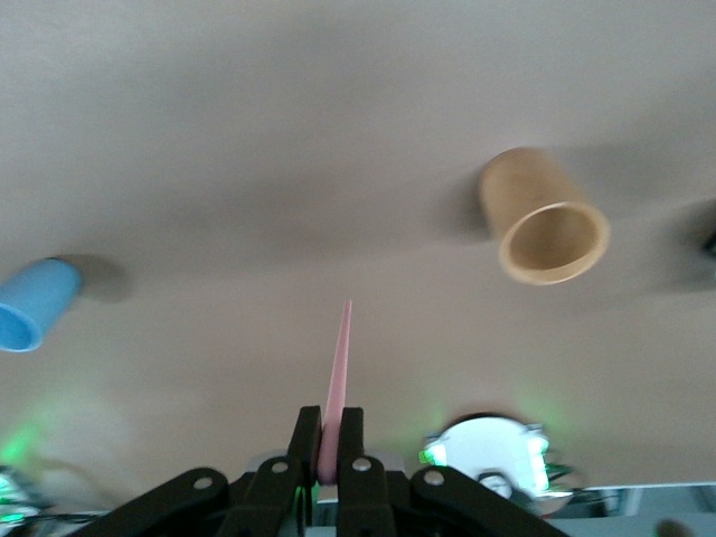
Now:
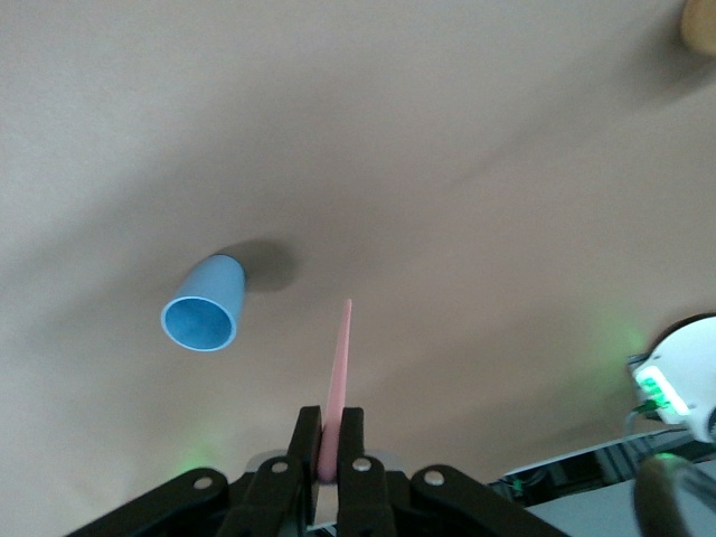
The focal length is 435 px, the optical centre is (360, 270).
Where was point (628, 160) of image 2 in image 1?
[434, 276]
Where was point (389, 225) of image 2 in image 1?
[219, 274]
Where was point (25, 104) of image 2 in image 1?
out of view
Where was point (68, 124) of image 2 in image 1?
out of view
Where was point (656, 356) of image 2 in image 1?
[447, 437]
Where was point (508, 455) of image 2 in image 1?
hidden
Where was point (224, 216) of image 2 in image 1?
[63, 227]
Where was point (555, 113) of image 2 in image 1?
[372, 223]
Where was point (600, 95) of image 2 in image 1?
[412, 219]
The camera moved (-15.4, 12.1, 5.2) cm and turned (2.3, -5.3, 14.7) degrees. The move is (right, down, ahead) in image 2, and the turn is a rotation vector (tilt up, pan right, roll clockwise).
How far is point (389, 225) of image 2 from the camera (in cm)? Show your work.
In image 1: (219, 274)
Lens distortion: small
Corrected for the turn = (219, 274) rotated by (-2.3, 5.3, -14.7) degrees = (269, 321)
Parallax in x = 269 - 389 = -120 px
Pixels from centre = 269 - 360 = -91 px
Depth = (focal length * move right - pixels from centre * move ahead) / parallax = (435 * (-15.4) - (-91) * 5.2) / (-120) = (-6699 - (-473.2)) / (-120) = -6225.8 / (-120) = 51.9 cm
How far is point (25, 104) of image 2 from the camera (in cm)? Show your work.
In image 1: out of view, so can't triangulate
Depth by eye ≈ 43.4 cm
